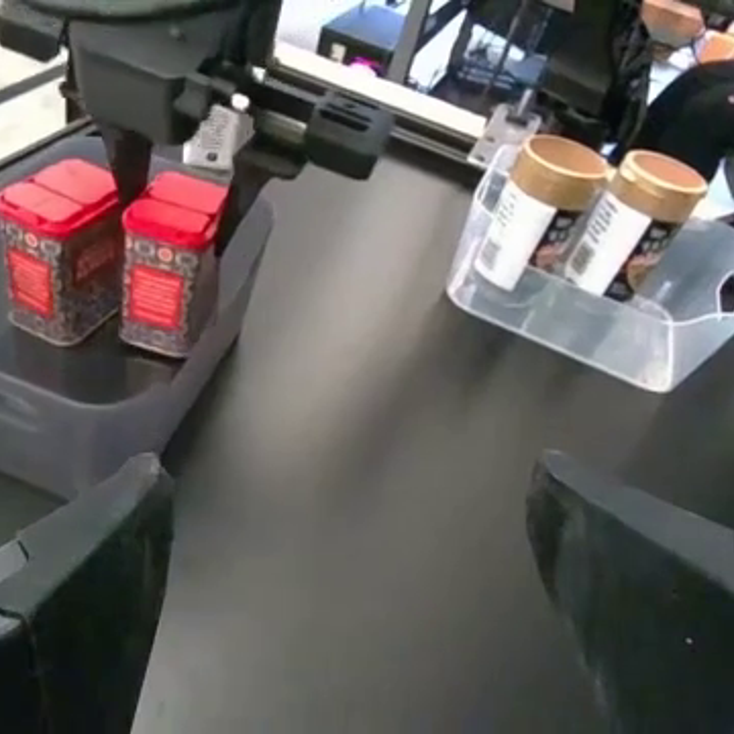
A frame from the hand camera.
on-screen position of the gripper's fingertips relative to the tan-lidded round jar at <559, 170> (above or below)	below
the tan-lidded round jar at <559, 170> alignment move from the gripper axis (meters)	right by 0.17; up by 0.03
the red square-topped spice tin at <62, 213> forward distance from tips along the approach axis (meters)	0.25
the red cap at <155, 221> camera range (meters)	0.33
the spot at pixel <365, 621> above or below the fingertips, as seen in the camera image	below
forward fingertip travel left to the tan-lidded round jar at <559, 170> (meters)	0.35
